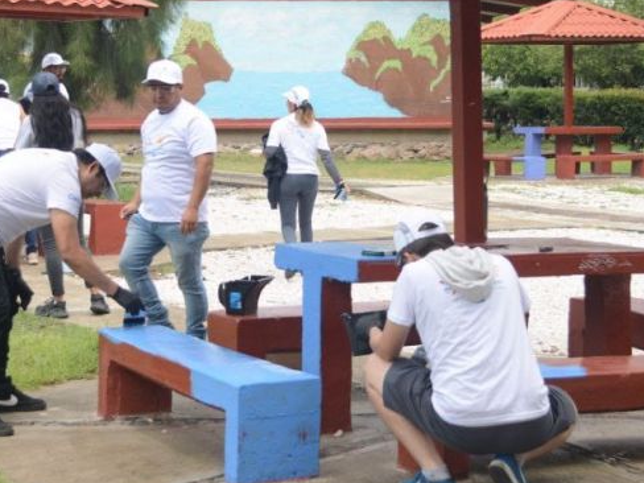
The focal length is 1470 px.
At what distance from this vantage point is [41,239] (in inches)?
471

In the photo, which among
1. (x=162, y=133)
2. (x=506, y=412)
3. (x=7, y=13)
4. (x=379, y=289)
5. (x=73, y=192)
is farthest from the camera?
(x=7, y=13)

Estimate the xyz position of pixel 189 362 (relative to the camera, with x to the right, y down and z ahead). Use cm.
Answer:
(-55, 50, 614)

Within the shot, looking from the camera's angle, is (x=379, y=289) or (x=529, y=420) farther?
(x=379, y=289)

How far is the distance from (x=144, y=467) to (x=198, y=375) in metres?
0.45

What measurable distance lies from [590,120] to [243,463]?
32252mm

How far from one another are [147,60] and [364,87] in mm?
8157

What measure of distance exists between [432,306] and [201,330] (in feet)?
9.18

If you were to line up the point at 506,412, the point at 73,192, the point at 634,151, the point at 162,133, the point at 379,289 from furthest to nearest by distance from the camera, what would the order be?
the point at 634,151, the point at 379,289, the point at 162,133, the point at 73,192, the point at 506,412

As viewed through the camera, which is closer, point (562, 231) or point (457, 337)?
point (457, 337)

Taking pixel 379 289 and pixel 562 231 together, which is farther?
pixel 562 231

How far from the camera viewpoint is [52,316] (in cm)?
992

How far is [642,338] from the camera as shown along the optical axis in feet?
24.9

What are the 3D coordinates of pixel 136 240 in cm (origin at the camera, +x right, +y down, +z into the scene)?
(-103, 0, 814)

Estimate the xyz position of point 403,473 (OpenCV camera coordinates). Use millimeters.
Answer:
(328, 937, 5997)

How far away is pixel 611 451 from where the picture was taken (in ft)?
21.3

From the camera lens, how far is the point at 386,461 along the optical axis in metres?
6.22

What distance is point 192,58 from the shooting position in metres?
32.1

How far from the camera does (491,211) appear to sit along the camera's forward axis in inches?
747

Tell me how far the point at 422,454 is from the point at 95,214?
27.0 ft

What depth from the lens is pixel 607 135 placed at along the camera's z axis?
27.7 metres

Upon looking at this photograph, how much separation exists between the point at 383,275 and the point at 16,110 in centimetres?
713

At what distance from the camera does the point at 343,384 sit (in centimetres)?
662
